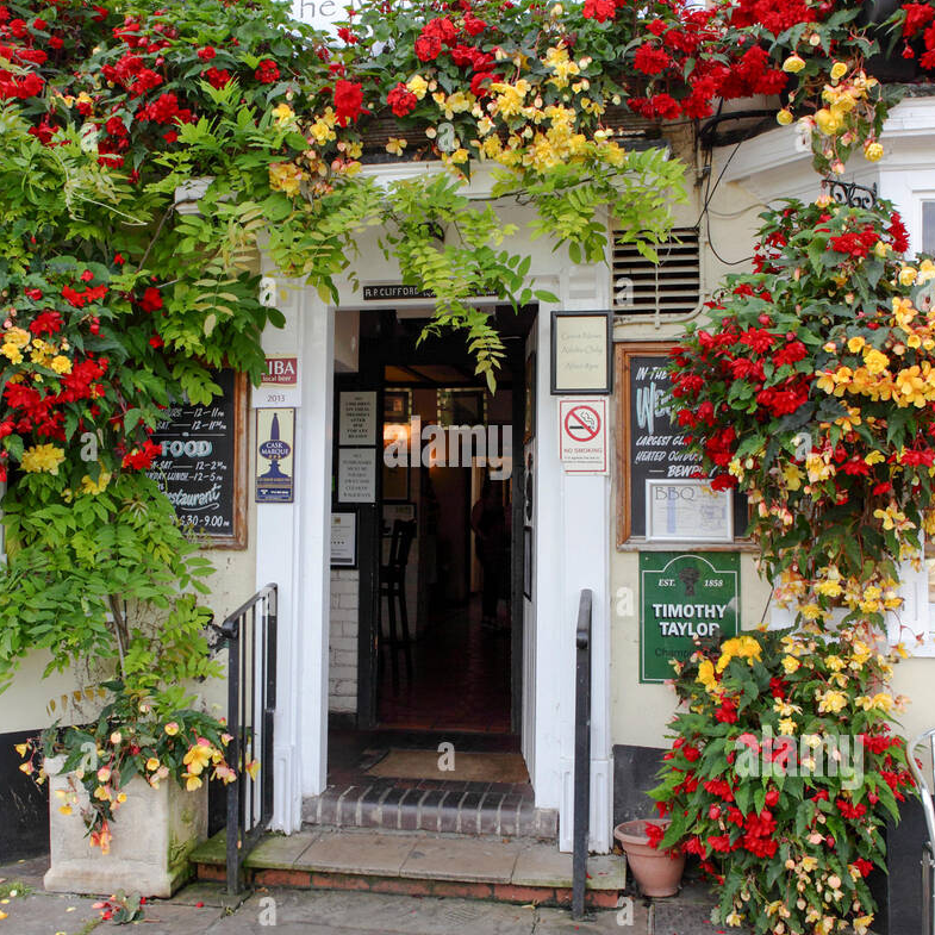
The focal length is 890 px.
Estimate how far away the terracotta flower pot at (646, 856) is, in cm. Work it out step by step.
Edges: (636, 820), (671, 896)
Real size: about 35.8 cm
Size in the image = sqrt((671 - 636)^2 + (896 - 820)^2) = 84 px
Depth = focal length * real size / size in the image = 890 * 35.8 / 84 = 379.3 cm
